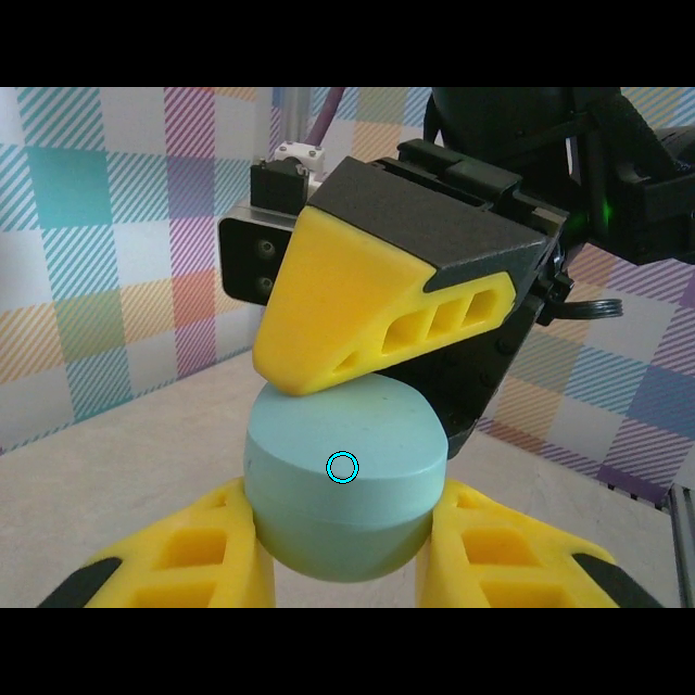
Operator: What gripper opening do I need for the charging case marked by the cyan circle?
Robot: 3.6 cm
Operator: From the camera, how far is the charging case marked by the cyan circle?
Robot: 6.8 cm
